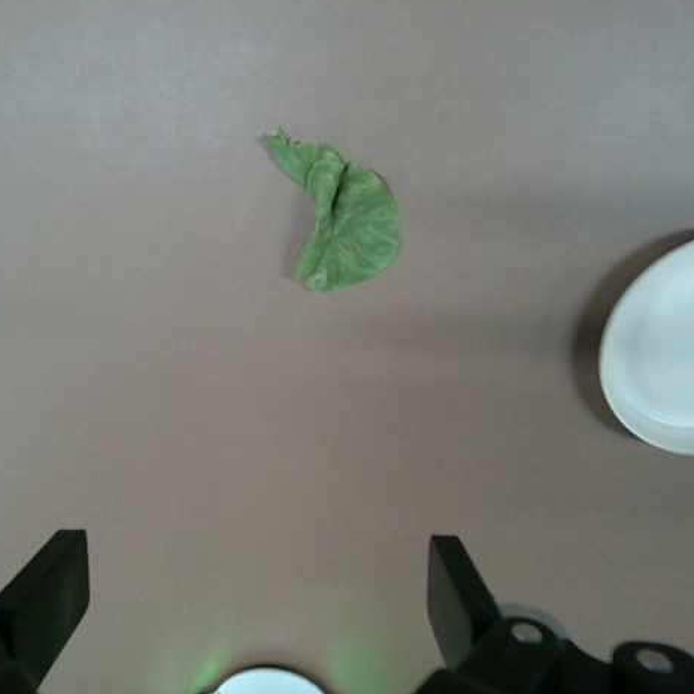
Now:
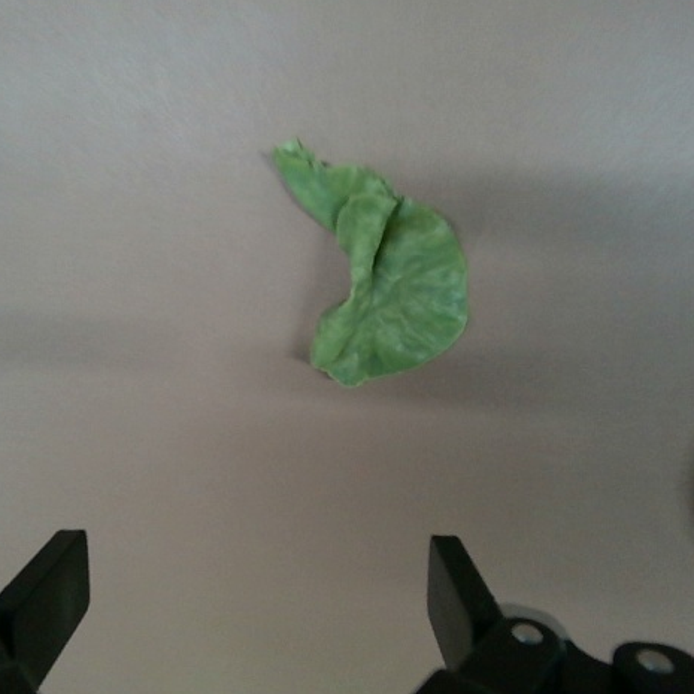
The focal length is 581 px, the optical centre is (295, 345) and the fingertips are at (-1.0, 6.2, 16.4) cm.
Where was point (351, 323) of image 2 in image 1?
[319, 247]
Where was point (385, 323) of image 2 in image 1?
[344, 248]
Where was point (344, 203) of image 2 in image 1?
[311, 167]
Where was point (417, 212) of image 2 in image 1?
[358, 171]
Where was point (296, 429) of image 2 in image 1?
[287, 327]
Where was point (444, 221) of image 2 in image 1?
[376, 176]
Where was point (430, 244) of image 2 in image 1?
[369, 191]
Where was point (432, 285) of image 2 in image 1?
[373, 221]
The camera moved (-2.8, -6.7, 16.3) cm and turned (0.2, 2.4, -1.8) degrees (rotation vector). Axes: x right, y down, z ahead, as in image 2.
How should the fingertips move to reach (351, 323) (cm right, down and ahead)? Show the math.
Match in image 1: (319, 247)
Lens distortion: small
With the camera's turn undone = (319, 247) rotated by (-0.2, -2.4, 1.8) degrees = (298, 250)
Parallax in y = 250 − 323 = -73 px
Pixels from centre = 250 − 345 = -95 px
Depth = (focal length × move down − pixels from centre × move ahead) ÷ parallax = (581 × (-6.7) − (-95) × 16.3) ÷ (-73) = (-3892.7 − (-1548.5)) ÷ (-73) = -2344.2 ÷ (-73) = 32.1 cm
Right of the camera = (x − centre x) × depth ÷ focal length = (351 − 295) × 32.1 ÷ 581 = 3.1 cm
Down from the camera = (y − centre y) × depth ÷ focal length = (323 − 345) × 32.1 ÷ 581 = -1.2 cm
From the fingertips = (right, down, depth) − fingertips = (3.1, -1.2, 32.1) − (-1.0, 6.2, 16.4) = (4.1, -7.4, 15.7) cm
Would closing now pinch that exact spot? no
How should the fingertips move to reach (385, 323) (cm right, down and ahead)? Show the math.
Match in image 1: (344, 248)
Lens distortion: small
With the camera's turn undone = (344, 248) rotated by (-0.2, -2.4, 1.8) degrees = (323, 252)
Parallax in y = 252 − 323 = -71 px
Pixels from centre = 252 − 345 = -93 px
Depth = (focal length × move down − pixels from centre × move ahead) ÷ parallax = (581 × (-6.7) − (-93) × 16.3) ÷ (-71) = (-3892.7 − (-1515.9)) ÷ (-71) = -2376.8 ÷ (-71) = 33.5 cm
Right of the camera = (x − centre x) × depth ÷ focal length = (385 − 295) × 33.5 ÷ 581 = 5.2 cm
Down from the camera = (y − centre y) × depth ÷ focal length = (323 − 345) × 33.5 ÷ 581 = -1.3 cm
From the fingertips = (right, down, depth) − fingertips = (5.2, -1.3, 33.5) − (-1.0, 6.2, 16.4) = (6.2, -7.5, 17.1) cm
Would closing now pinch that exact spot? no
